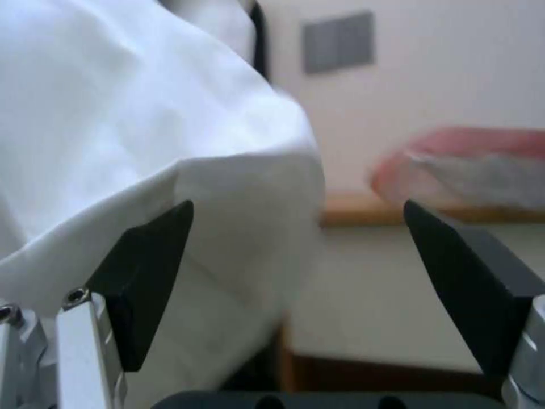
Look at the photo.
- In three-dimensional space, how far apart are the bag at (472, 165) and pixel (519, 201)? Answer in centimeters. A rough figure will do.
- 7 centimetres.
- Can you see whether the bag at (472, 165) or pixel (319, 300) is farther from the camera?
- Pixel (319, 300).
- Need to know the nearer one: pixel (332, 112) or pixel (218, 71).
- Pixel (218, 71).
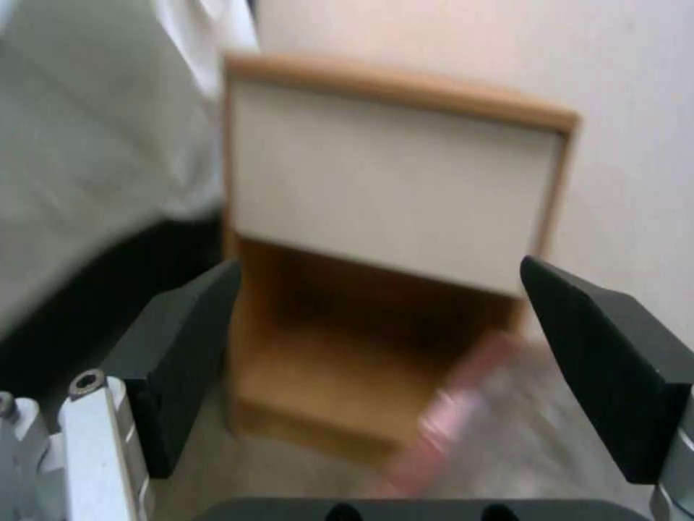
- In three-dimensional space, how far apart are pixel (276, 362) and the table at (390, 187)? Answer in centimeters. A rough figure will do.
- 34 centimetres.
- Can you see whether pixel (276, 362) or the table at (390, 187) is farther from the camera?
- Pixel (276, 362).
- Need to know the nearer one: pixel (187, 475) or pixel (316, 365).
- Pixel (187, 475).
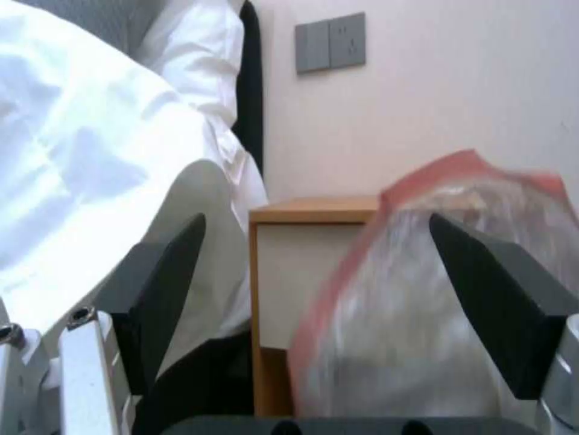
- In three-dimensional space, how far apart are pixel (542, 116) and the white bedding at (84, 151)? Answer in centimeters. A rough figure will do.
- 80 centimetres.
- Can you see whether pixel (116, 368) or the counter at (314, 211) is farther from the camera?
- The counter at (314, 211).
- Need to know the nearer one: the white bedding at (84, 151) or pixel (388, 177).
- The white bedding at (84, 151).
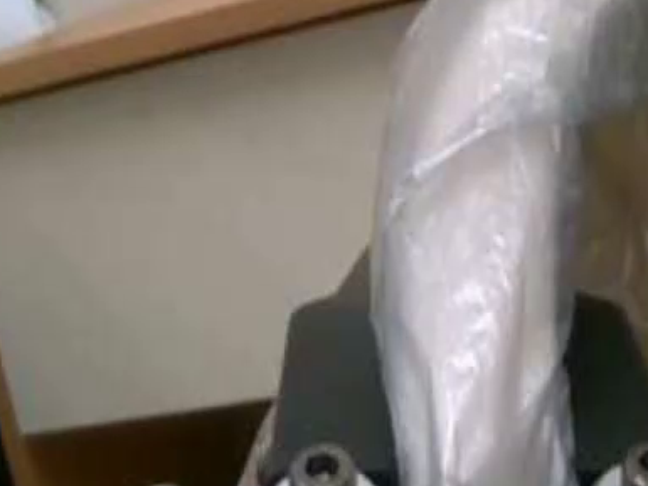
- In three-dimensional space, how far apart are pixel (271, 22) and pixel (120, 214)? Answer in centimeters. A rough figure will do.
- 12 centimetres.
- Can you see whether pixel (290, 47) or pixel (147, 352) is farther from the camera?
- Pixel (147, 352).
- Need to know the nearer one: pixel (298, 150) or pixel (90, 444).
- Pixel (298, 150).
